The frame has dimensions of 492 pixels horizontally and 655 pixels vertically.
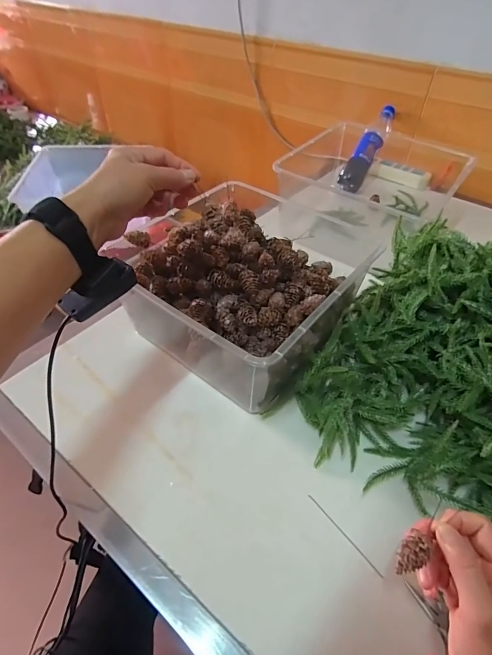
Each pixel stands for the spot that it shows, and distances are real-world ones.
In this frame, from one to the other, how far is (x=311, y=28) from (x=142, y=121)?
2.590ft

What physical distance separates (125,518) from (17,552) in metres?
0.345

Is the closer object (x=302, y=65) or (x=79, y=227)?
(x=79, y=227)

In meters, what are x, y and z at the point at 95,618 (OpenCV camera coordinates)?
(-0.202, 0.392, 0.491)

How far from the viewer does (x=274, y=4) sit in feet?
3.339

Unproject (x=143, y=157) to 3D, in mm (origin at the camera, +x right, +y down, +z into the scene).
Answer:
(-103, -171, 369)

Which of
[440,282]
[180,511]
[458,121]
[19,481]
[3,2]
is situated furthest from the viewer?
[3,2]

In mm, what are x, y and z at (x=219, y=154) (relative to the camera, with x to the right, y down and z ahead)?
(-99, -660, 1396)

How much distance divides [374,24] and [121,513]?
127.1 cm

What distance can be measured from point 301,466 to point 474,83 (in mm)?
914

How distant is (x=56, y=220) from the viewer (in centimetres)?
29.2

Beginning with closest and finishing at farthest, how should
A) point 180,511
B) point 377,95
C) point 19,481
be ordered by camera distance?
point 180,511, point 19,481, point 377,95

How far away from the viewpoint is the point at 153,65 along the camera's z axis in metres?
1.327

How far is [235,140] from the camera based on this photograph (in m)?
1.357

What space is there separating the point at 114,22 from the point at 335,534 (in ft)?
5.594

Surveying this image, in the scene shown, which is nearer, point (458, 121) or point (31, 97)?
point (458, 121)

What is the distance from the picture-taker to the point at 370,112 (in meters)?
0.984

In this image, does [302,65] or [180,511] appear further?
[302,65]

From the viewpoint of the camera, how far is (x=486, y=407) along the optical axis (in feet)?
1.374

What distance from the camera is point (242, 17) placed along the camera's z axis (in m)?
1.046

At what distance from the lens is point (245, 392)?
0.451 metres

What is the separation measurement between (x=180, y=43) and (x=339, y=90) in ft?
2.014

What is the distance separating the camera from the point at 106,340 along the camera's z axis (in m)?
0.569
